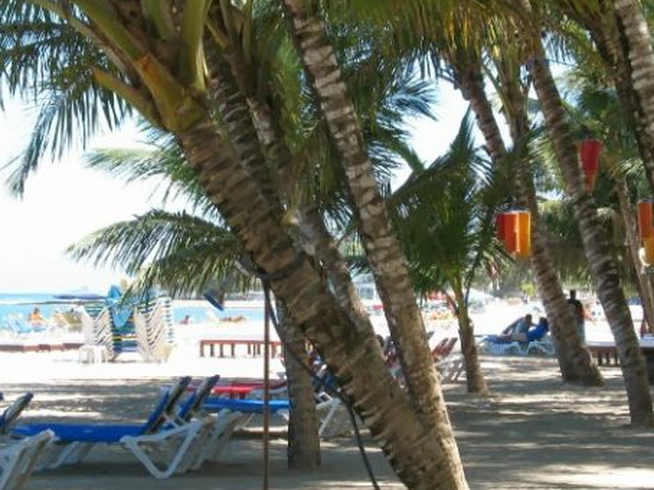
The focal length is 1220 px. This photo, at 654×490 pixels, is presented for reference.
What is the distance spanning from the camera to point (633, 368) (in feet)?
43.2

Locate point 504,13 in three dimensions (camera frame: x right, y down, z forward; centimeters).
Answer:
(110, -143, 758)

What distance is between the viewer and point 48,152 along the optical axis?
1588cm

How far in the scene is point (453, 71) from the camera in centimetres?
1652

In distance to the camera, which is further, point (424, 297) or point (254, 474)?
point (424, 297)

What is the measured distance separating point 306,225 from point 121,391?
984 centimetres

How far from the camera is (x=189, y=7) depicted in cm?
426

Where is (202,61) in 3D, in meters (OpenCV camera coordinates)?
(-0.47, -0.69, 4.54)

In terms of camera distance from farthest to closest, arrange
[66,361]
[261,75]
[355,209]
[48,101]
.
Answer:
[66,361] → [48,101] → [261,75] → [355,209]

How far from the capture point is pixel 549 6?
10.1 meters

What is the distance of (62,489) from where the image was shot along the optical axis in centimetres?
863

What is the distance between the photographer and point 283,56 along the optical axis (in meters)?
13.6

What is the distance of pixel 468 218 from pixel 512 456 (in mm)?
6488

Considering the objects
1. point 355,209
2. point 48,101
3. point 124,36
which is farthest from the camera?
point 48,101

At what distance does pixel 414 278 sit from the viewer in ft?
57.7

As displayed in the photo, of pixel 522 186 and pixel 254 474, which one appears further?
pixel 522 186

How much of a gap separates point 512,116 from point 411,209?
13.3 ft

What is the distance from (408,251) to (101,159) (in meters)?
6.01

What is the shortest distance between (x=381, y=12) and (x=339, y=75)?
7.93ft

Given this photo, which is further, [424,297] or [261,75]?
[424,297]

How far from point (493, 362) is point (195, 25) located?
2509 cm

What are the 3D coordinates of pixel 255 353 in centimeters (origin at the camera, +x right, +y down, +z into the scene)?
(-185, 282, 3165)

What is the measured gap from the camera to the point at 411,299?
24.0 ft
